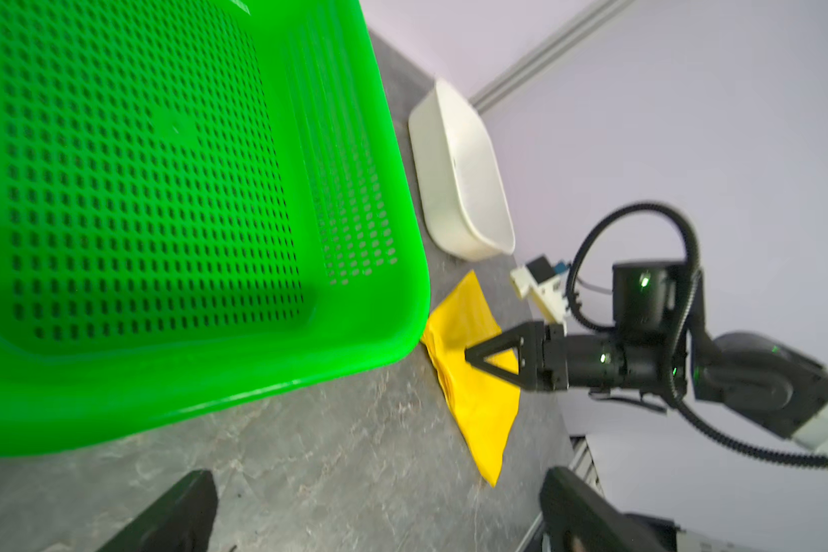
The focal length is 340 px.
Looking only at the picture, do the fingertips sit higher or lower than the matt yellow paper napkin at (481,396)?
Lower.
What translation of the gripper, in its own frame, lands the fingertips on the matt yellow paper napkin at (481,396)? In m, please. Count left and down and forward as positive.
[-0.147, 0.219, 0.278]
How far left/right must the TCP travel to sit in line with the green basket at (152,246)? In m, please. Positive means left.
0.137
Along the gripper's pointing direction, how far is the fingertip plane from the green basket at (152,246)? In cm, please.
14.6
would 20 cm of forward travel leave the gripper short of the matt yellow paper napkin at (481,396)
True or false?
True.
